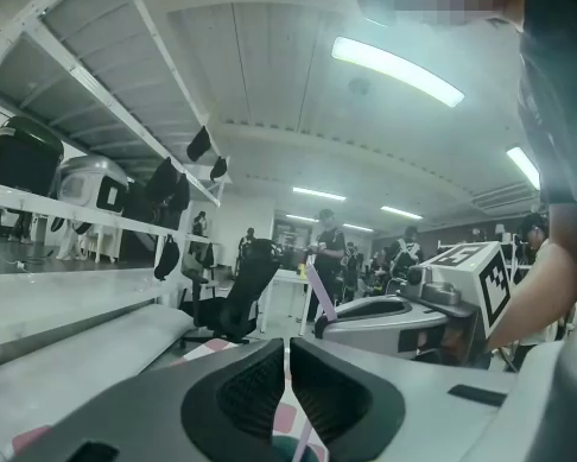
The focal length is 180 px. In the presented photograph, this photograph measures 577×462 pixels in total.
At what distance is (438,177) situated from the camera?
2902 millimetres

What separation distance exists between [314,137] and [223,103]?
139.6 cm

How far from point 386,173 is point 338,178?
0.993 m

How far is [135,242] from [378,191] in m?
5.536

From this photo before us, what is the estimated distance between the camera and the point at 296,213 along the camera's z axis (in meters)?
4.840

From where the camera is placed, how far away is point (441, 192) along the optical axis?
316.9cm

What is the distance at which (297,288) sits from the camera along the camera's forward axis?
2912 millimetres

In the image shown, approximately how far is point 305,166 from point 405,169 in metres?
1.858

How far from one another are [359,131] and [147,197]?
2.660m

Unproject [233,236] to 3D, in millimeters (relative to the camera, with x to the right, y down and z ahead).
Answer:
(-1546, 148, 4910)

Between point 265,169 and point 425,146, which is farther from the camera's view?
point 265,169

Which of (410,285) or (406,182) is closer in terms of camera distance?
(410,285)

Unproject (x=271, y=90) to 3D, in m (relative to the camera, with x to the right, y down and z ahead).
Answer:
(-0.192, -1.696, 1.918)

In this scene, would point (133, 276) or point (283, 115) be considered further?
point (283, 115)

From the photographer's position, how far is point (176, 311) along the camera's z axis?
1631 mm

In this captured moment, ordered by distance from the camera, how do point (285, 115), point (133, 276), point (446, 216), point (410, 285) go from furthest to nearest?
point (446, 216), point (285, 115), point (133, 276), point (410, 285)

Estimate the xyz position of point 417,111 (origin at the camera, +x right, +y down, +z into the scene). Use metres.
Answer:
(1.522, -1.473, 1.727)

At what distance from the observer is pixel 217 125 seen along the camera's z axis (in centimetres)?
255.5

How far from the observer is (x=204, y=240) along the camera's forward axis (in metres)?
1.624

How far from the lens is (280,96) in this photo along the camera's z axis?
2.003 metres

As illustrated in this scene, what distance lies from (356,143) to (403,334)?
3106 millimetres

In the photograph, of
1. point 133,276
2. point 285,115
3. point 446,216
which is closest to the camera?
point 133,276

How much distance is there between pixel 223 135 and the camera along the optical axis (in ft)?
8.719
